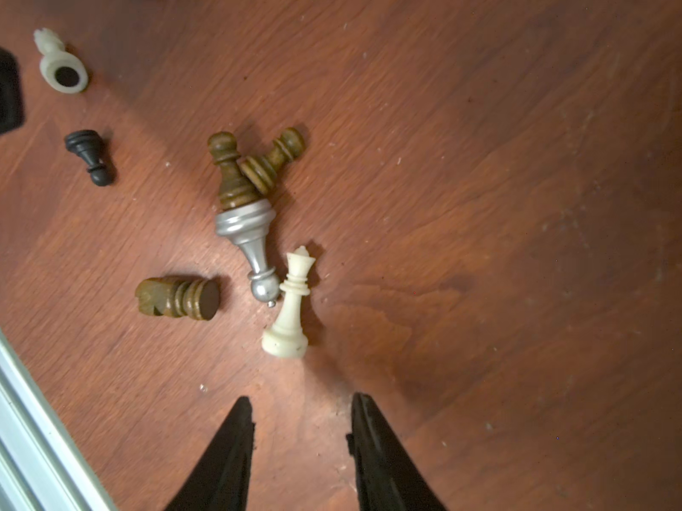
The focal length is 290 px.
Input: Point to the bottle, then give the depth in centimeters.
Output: not found
Input: How far off is the white queen from whoever took this picture (centimeters)?
Output: 12 cm
Input: What is the direct line distance between the spot at pixel <281, 366> and the spot at pixel <116, 375> (centimeters)?
Output: 9 cm
Input: So how far away from us is the spot at pixel <463, 169> in this picture (centimeters)?
Output: 12 cm
